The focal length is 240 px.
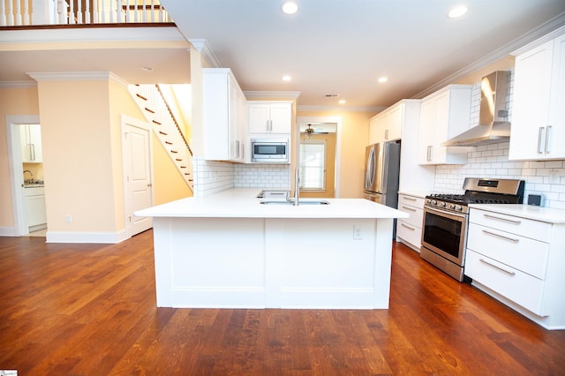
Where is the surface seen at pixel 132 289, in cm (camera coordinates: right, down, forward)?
(-152, 102, 239)

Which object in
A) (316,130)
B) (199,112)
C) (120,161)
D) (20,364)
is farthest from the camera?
(316,130)

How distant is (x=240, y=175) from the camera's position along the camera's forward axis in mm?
4262

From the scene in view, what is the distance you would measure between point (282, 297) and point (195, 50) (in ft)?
8.78

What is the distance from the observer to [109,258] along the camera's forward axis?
318 cm

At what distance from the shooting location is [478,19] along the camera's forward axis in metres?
2.13

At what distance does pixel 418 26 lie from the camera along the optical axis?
2.23 meters

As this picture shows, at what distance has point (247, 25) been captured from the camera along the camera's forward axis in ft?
7.38

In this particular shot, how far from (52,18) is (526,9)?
491 centimetres

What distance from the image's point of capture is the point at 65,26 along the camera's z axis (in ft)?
8.71

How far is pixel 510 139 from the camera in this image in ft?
7.64

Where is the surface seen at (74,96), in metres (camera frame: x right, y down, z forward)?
(-3.18, -1.40, 3.61)

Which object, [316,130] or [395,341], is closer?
[395,341]

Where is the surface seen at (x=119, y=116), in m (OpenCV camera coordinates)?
(-2.63, -1.15, 3.81)

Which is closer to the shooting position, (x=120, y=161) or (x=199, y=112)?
(x=199, y=112)

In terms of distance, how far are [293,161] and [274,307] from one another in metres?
3.11

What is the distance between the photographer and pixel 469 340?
66.7 inches

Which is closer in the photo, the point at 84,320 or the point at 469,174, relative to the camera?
the point at 84,320

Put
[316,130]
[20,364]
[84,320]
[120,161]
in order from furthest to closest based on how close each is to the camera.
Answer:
[316,130]
[120,161]
[84,320]
[20,364]

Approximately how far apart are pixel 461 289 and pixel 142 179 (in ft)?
16.4

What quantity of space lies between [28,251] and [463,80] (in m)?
6.71

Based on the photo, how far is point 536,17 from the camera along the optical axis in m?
2.12

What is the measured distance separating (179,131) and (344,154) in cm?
412
